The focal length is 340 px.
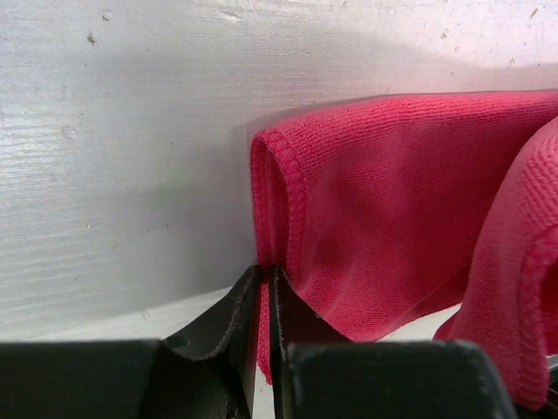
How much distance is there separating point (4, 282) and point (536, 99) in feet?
0.713

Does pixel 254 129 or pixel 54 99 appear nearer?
pixel 54 99

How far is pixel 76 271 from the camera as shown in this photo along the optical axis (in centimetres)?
11.9

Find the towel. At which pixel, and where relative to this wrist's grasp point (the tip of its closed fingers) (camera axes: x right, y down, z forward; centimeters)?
(384,209), offset (5.1, -2.5, -0.3)

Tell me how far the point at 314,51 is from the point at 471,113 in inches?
2.72

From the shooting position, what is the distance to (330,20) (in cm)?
10.8

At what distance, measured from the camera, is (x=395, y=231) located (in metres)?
0.156

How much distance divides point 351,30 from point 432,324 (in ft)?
0.641

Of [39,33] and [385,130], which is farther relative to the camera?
[385,130]

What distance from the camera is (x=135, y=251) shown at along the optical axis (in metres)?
0.124

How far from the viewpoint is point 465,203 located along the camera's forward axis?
162mm

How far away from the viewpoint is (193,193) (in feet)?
0.395

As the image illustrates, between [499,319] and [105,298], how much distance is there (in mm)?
145

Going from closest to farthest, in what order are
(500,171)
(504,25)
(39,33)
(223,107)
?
(39,33), (223,107), (504,25), (500,171)

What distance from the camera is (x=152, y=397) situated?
1.20 inches

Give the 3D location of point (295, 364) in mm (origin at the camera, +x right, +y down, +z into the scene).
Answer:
(1, 15, 32)

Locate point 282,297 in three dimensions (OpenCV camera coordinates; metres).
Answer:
(-0.001, 0.026, 0.104)

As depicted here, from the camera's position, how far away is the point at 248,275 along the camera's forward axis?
126mm
